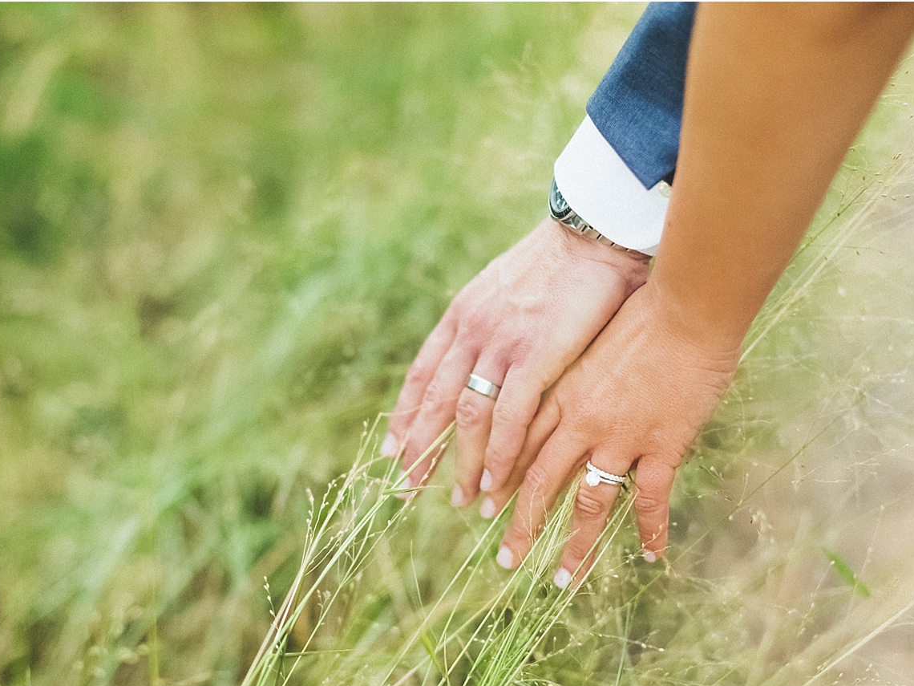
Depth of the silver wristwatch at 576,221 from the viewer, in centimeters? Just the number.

44.8

